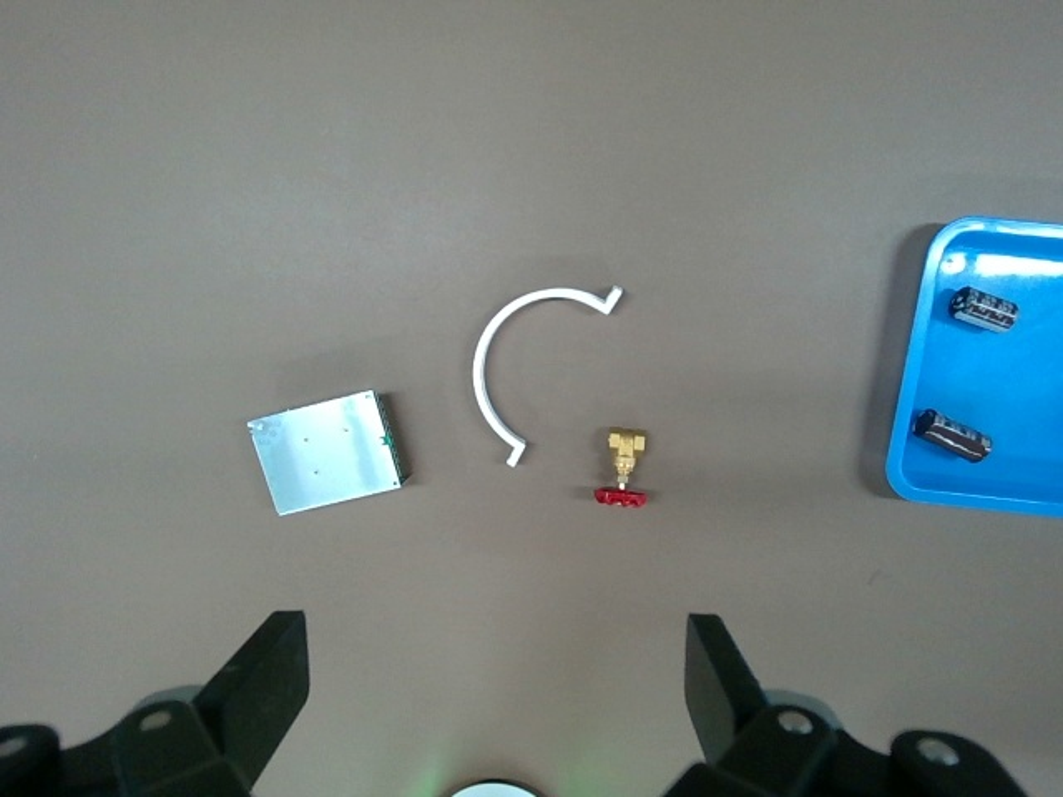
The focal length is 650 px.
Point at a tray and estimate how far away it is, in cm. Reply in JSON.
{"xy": [994, 382], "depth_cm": 61.2}
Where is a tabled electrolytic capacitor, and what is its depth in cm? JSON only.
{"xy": [957, 439], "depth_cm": 59.5}
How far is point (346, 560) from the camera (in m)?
0.677
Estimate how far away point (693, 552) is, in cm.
65.6
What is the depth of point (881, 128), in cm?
58.2
